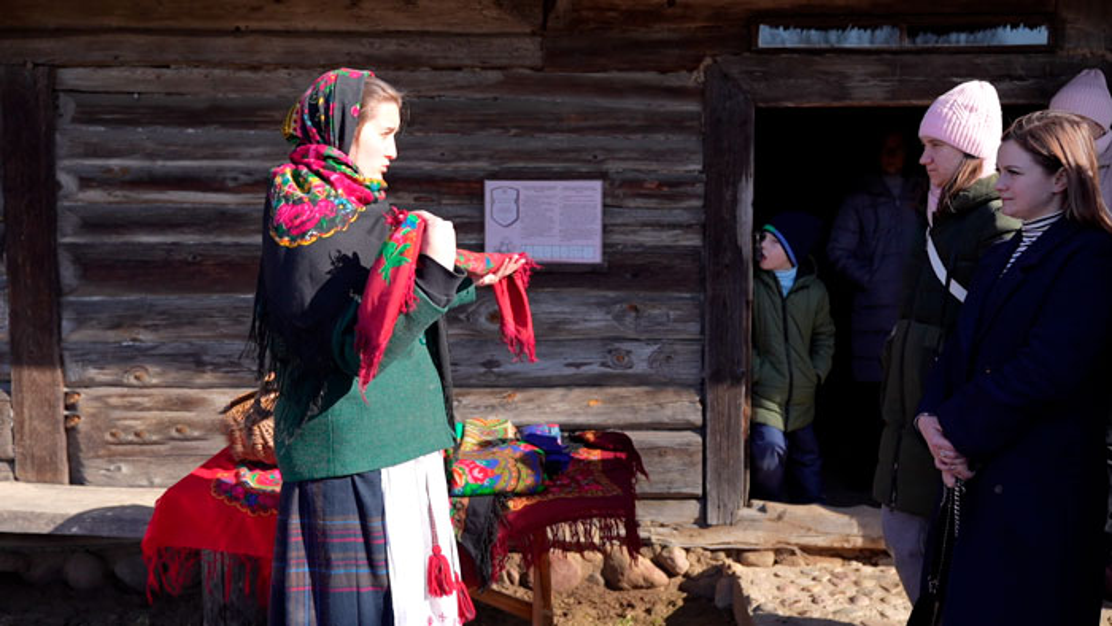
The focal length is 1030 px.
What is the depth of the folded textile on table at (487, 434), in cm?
417.2
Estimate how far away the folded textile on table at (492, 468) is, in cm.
380.5
